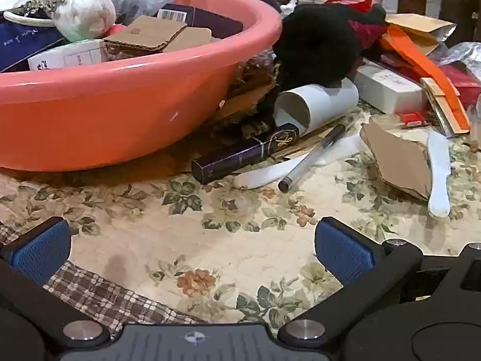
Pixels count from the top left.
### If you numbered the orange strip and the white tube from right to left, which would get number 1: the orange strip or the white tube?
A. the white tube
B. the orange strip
B

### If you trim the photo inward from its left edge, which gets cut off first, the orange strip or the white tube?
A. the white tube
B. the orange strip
A

